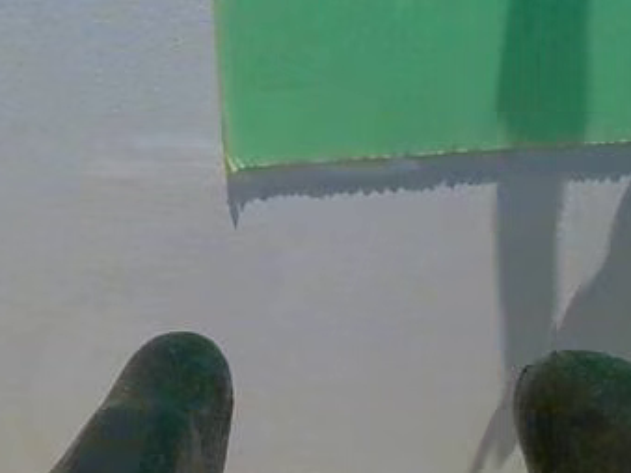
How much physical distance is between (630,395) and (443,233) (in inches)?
9.98

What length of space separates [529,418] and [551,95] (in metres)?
0.210

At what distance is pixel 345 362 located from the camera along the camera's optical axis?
0.378 m

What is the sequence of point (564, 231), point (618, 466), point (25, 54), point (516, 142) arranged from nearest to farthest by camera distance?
point (618, 466) → point (25, 54) → point (516, 142) → point (564, 231)

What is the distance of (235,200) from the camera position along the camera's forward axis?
301 millimetres

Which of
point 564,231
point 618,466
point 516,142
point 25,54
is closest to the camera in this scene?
point 618,466

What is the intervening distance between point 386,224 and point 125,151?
0.362 feet

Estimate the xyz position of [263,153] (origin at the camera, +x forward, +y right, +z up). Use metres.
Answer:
(0.278, -0.019, 0.029)

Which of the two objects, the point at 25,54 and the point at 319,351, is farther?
the point at 319,351

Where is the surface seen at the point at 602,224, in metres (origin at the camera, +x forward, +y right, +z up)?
(0.350, 0.132, 0.005)

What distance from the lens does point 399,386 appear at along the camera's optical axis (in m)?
0.400

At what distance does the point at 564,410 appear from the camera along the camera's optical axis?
0.291ft

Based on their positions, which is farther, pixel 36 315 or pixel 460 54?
pixel 36 315

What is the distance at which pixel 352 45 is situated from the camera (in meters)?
0.258

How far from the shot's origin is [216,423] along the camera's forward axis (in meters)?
0.093

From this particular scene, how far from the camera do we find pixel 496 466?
47.2 cm

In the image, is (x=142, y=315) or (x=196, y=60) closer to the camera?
(x=196, y=60)

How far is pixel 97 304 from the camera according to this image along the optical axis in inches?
12.67

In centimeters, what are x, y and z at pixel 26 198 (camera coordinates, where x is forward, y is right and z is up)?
(28.5, -10.7, 1.4)

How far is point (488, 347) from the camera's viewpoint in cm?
39.3

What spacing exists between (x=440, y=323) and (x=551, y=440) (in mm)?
284

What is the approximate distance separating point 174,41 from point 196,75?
0.044 ft

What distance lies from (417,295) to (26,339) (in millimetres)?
176
